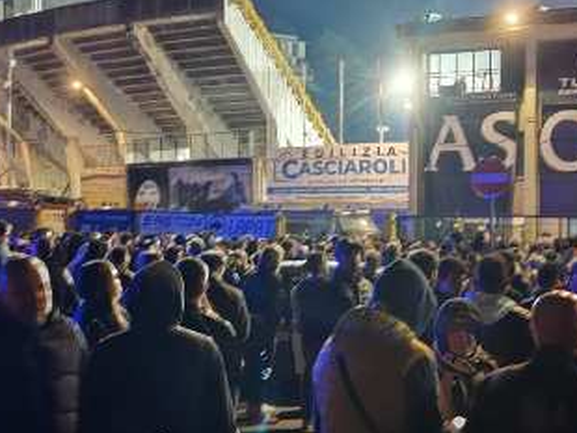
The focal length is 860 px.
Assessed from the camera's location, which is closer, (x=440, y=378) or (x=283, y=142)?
(x=440, y=378)

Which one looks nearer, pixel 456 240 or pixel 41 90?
pixel 456 240

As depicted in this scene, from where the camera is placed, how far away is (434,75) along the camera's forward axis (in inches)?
1297

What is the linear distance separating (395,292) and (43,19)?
1574 inches

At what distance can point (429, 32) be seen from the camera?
32.9 meters

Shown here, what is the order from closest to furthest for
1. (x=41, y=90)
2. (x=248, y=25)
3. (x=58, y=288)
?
(x=58, y=288) < (x=248, y=25) < (x=41, y=90)

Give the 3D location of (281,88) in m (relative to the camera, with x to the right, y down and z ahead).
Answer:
(-0.25, -5.79, 39.43)

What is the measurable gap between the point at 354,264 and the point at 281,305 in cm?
210

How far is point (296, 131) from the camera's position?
1603 inches

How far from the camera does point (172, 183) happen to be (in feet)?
105

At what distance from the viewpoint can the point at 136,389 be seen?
347 centimetres

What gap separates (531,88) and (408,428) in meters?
29.7

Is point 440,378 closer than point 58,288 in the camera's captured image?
Yes

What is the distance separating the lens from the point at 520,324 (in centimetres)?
403

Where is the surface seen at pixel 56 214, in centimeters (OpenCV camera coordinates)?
(-818, -4, 3124)

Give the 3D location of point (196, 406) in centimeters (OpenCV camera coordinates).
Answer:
(-37, 78, 355)

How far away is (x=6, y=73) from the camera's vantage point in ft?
153

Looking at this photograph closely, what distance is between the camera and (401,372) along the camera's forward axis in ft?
11.0

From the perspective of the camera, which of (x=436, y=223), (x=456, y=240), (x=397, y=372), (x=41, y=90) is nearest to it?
(x=397, y=372)

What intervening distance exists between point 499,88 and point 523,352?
2918 centimetres

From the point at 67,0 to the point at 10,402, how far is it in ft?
132

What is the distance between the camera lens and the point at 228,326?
6680 millimetres

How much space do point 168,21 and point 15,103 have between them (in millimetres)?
16764
